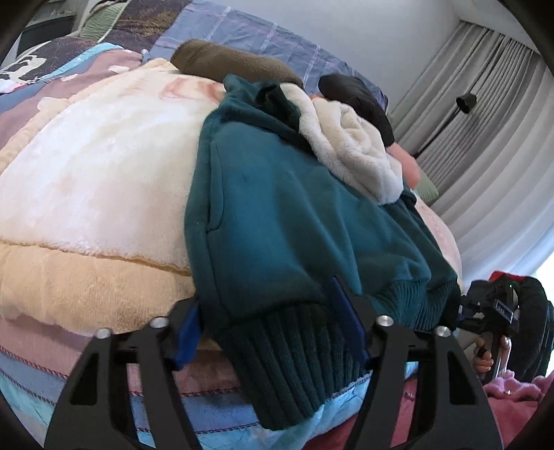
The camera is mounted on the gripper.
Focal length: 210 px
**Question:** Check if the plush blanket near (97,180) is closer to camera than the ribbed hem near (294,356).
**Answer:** no

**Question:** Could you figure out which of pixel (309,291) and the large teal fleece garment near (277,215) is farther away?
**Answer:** large teal fleece garment near (277,215)

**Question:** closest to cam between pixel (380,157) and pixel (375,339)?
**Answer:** pixel (375,339)

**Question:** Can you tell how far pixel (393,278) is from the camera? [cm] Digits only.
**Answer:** 15.2

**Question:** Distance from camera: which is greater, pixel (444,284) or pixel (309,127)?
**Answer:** pixel (309,127)

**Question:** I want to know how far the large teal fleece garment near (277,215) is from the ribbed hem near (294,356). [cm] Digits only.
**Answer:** 9.1

